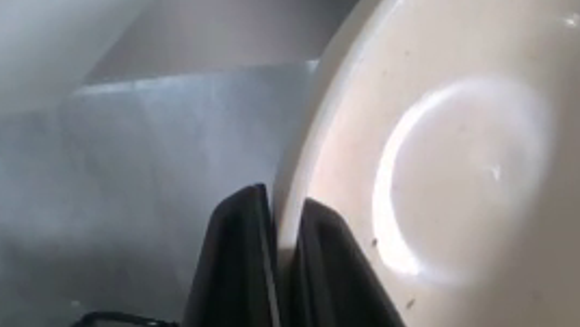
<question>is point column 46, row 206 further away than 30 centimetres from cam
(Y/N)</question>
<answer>Y</answer>
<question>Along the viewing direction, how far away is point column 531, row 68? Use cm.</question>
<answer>15.8</answer>
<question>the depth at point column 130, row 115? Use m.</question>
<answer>0.781</answer>
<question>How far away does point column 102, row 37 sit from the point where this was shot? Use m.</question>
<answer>0.482</answer>
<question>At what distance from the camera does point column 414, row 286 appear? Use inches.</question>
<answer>6.4</answer>
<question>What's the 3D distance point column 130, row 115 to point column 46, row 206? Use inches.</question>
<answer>5.4</answer>
